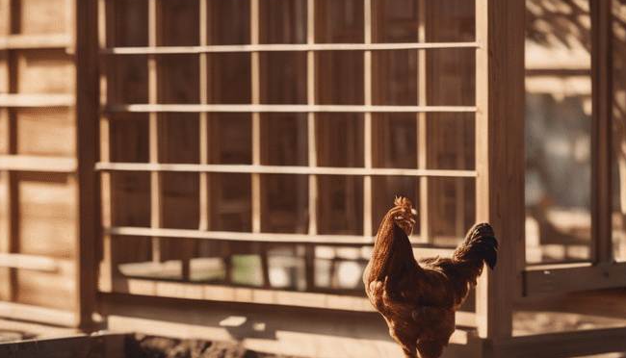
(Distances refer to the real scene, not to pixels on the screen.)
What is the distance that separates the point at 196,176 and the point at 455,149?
2308 millimetres

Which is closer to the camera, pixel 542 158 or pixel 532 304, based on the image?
pixel 532 304

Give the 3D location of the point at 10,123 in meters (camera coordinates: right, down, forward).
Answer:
(-2.36, -0.43, 9.91)

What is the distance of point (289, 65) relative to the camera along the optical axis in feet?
37.3

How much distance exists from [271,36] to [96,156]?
231 cm

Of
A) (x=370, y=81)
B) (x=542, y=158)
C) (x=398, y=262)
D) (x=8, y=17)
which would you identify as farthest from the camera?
(x=542, y=158)

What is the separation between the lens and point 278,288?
9.23 metres

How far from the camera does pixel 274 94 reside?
37.8ft

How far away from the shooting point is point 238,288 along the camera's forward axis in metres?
8.90

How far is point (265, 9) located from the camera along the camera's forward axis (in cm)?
866

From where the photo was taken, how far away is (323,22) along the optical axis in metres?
8.57

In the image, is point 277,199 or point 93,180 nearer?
point 93,180

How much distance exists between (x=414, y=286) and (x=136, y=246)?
4012 mm

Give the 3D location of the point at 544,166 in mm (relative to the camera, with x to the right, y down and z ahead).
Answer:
(2349, -133, 12955)

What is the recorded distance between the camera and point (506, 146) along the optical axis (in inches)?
309

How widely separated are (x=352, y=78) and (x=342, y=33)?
0.43 meters

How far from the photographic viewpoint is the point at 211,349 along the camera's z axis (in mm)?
8905

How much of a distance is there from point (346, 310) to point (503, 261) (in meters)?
1.17

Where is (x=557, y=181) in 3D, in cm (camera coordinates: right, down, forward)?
(248, 2, 1299)

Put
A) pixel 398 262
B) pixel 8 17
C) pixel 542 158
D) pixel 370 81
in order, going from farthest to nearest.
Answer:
pixel 542 158
pixel 8 17
pixel 370 81
pixel 398 262

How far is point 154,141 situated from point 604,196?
3158mm

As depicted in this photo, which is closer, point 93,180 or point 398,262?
point 398,262

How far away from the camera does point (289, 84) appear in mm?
11393
